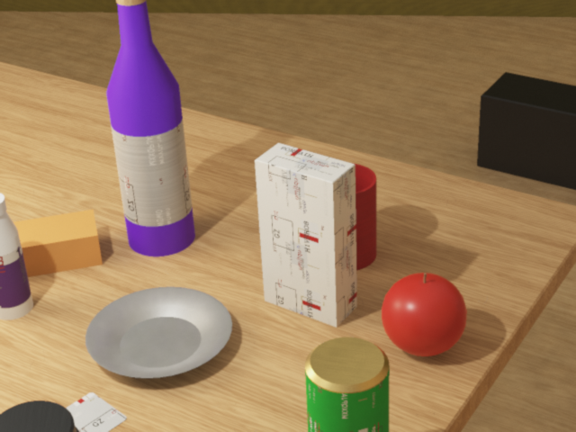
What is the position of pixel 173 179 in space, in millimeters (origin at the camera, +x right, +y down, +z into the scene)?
(-123, -39, 1155)

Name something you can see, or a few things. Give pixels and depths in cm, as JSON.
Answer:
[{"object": "plate", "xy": [158, 332], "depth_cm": 107.4}, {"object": "block", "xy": [59, 243], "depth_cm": 116.2}]

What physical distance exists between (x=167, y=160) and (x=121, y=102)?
8.1cm

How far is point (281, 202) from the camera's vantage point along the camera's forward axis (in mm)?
1036

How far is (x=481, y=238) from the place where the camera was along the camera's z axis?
3.934 feet

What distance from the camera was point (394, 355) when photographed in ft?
3.392

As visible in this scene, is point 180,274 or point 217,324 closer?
point 217,324

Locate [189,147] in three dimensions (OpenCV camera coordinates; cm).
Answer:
(-12.9, -9.0, 141.1)

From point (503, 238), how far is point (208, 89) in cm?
265.4

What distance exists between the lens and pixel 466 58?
3.884m

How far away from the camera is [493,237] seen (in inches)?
47.22

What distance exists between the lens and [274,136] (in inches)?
56.14

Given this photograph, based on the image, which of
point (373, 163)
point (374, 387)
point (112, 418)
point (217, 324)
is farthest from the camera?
point (373, 163)

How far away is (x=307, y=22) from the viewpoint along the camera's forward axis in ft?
13.915

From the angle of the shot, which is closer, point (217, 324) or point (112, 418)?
point (112, 418)

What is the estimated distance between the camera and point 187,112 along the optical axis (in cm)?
149.6

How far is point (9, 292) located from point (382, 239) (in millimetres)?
407
